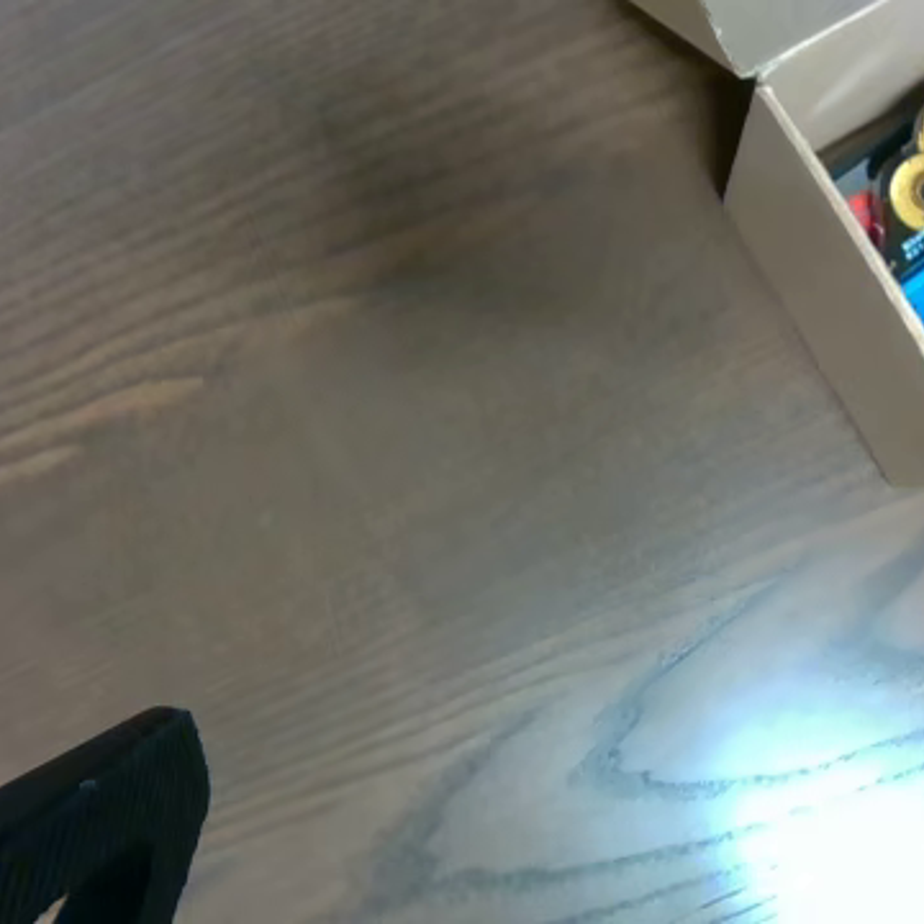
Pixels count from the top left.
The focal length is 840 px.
**Question:** Is the box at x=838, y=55 rightward of where the gripper currently is?
1) No 2) Yes
**Answer:** 2) Yes

**Question:** which way in the cam pic up or down so the jaws face the box
1) down 2) up
**Answer:** 2) up

**Question:** How much reach is still needed along the approach axis to get level with the box?
1) 378 millimetres 2) 115 millimetres 3) 208 millimetres
**Answer:** 3) 208 millimetres

